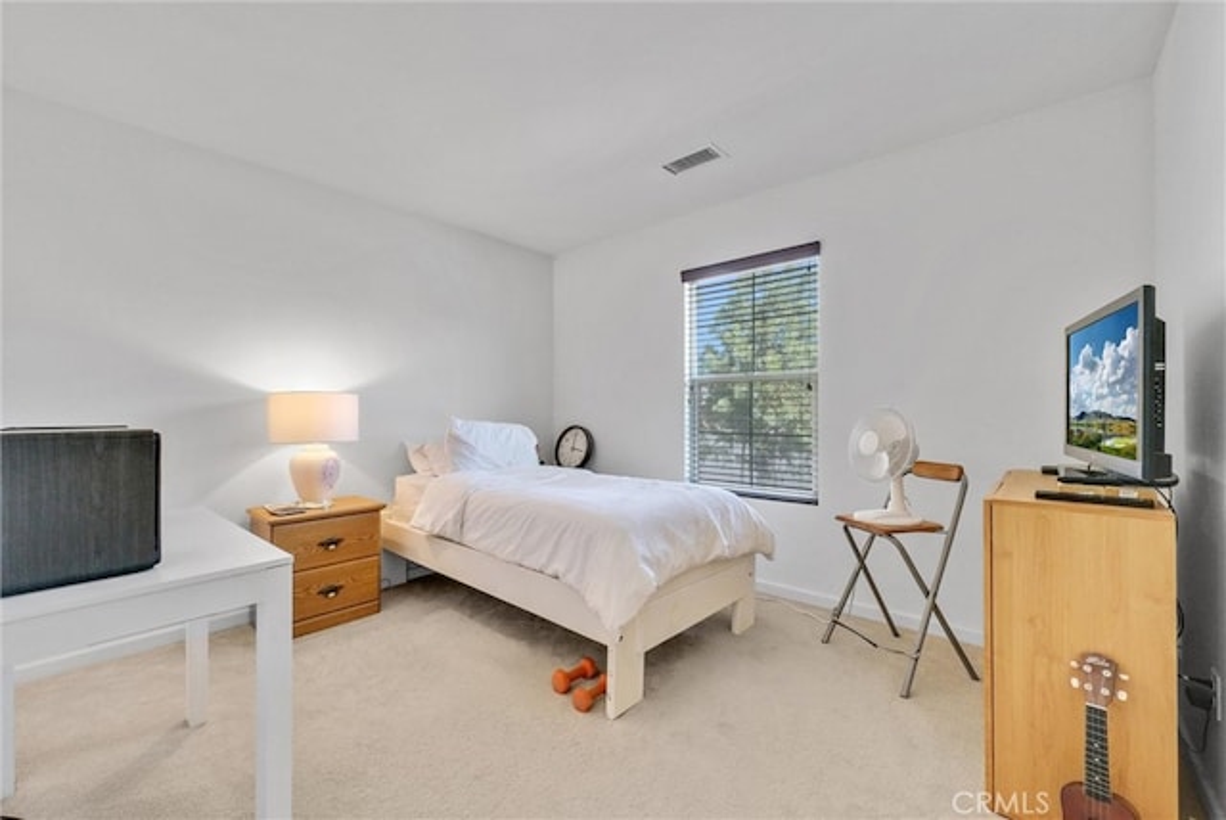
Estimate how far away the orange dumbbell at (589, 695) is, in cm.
190.4
